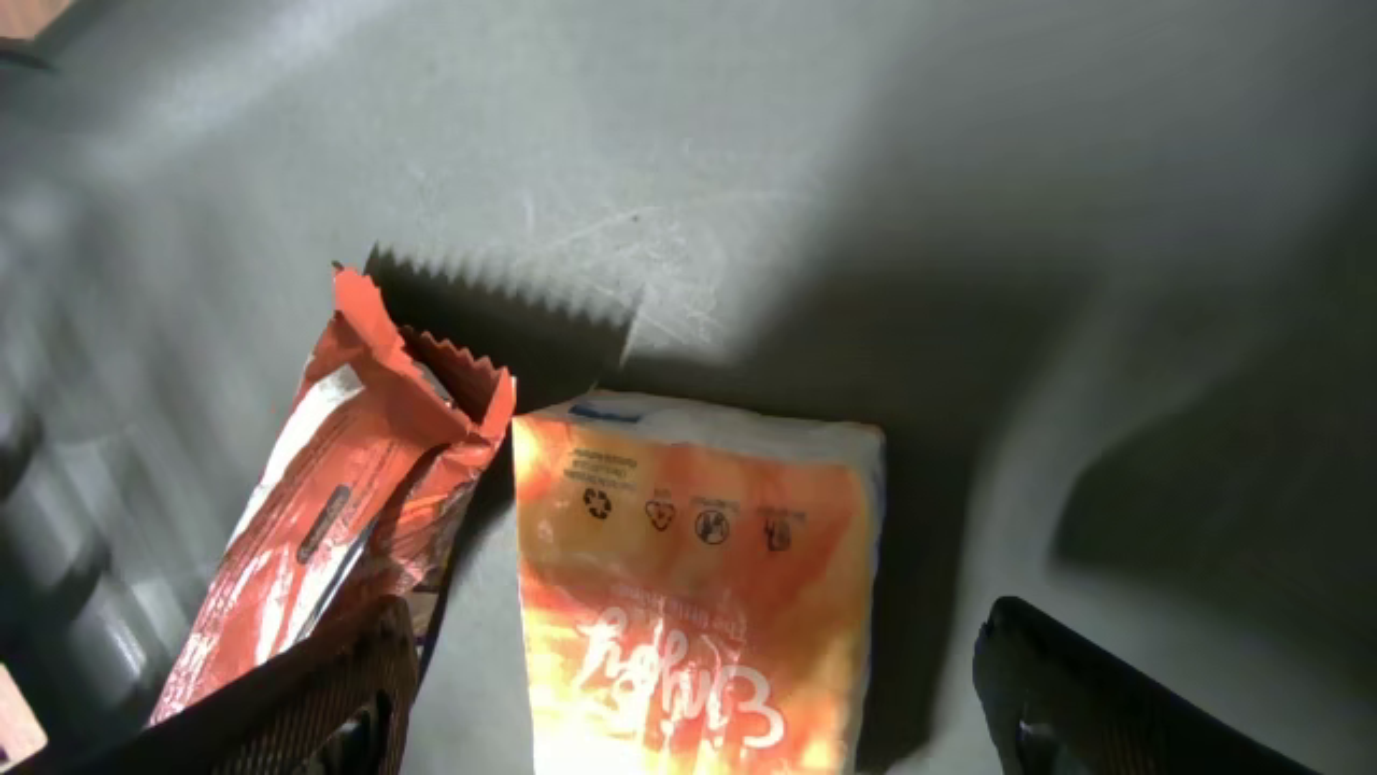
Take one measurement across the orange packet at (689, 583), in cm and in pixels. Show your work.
Physical size ≈ 5.0 cm
Edge pixels: (521, 583), (870, 583)
Size in pixels = 870 − 521 = 349 px
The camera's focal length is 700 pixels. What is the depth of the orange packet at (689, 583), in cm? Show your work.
Distance from the camera = focal length × physical size ÷ size in pixels = 700 × 5.0 ÷ 349 = 10.0 cm
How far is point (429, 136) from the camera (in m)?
0.119
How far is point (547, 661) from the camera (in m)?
0.105
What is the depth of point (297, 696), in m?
0.070
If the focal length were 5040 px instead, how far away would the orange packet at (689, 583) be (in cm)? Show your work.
Distance from the camera = focal length × physical size ÷ size in pixels = 5040 × 5.0 ÷ 349 = 72.2 cm
